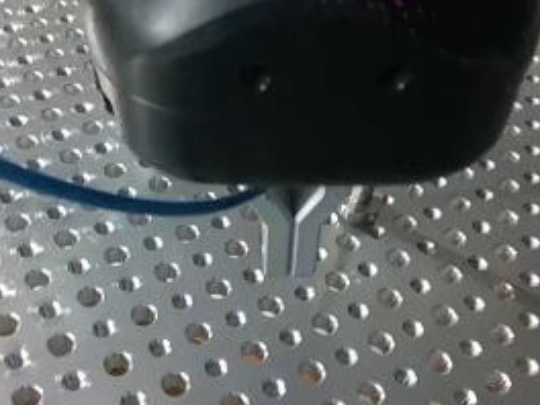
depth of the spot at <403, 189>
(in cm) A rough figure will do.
27

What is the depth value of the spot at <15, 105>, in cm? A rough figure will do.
28

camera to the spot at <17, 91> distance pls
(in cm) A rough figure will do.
28

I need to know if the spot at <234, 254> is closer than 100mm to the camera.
No

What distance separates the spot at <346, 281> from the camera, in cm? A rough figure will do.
23

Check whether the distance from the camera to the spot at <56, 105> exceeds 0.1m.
Yes

